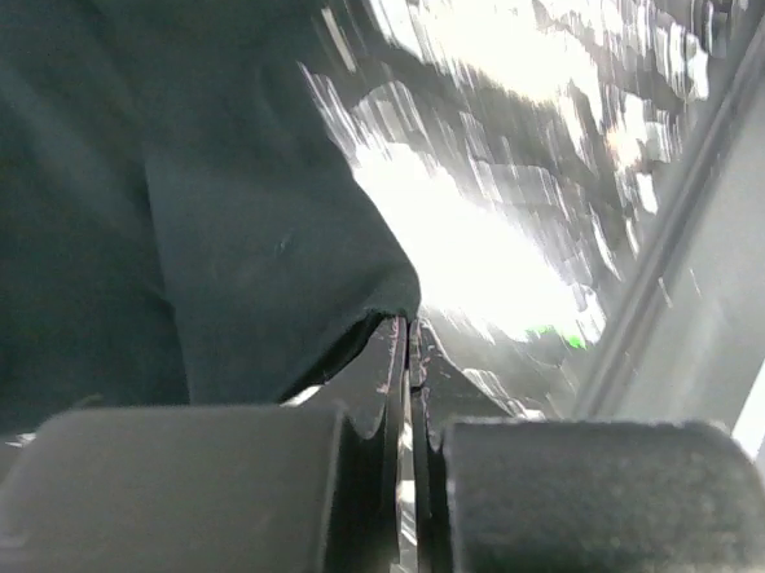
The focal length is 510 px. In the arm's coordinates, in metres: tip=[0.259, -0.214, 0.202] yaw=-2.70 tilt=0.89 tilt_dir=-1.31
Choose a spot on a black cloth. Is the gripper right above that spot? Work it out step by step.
Black cloth: at (197, 252)
Going straight down, the gripper lands at: (349, 298)
Gap right in the image ~ -0.090 m
Gap up in the image ~ 0.027 m
Image right, in the arm's axes = (cos(yaw), sin(yaw)) = (cos(-2.70), sin(-2.70)) = (-0.904, -0.427)
Image up, in the arm's axes = (-sin(yaw), cos(yaw)) = (0.427, -0.904)
Move = gap right * image right + gap up * image up = -0.090 * (-0.904, -0.427) + 0.027 * (0.427, -0.904) = (0.093, 0.014) m
Target = tip + move = (0.259, -0.214) + (0.093, 0.014) = (0.352, -0.200) m
Distance to move = sqrt(0.093**2 + 0.014**2) = 0.094 m
Lined up (within 0.02 m)? 0.094 >= 0.02, so no
